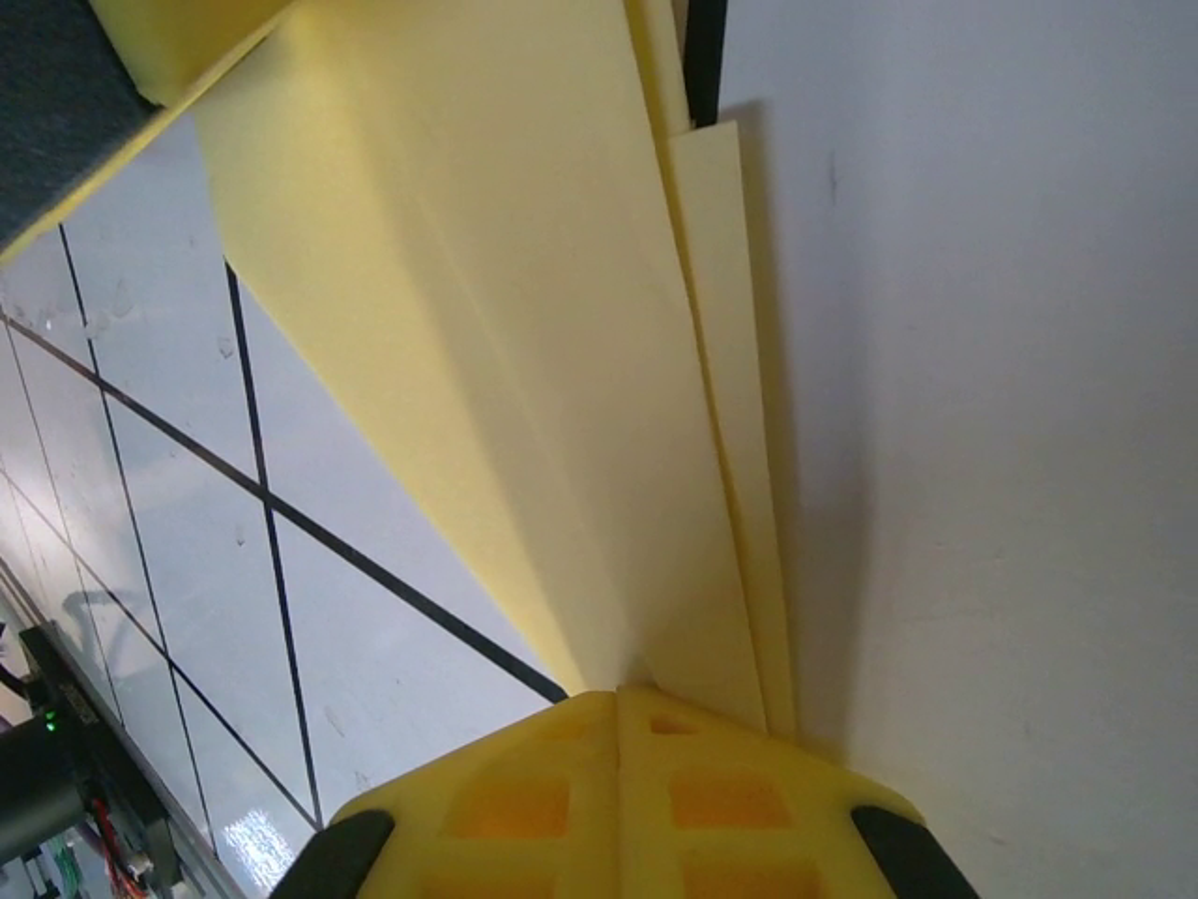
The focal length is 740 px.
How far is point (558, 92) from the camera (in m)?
0.071
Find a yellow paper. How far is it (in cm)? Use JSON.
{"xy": [704, 158], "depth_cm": 6.4}
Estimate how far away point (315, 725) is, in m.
0.173
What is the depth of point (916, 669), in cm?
6.6
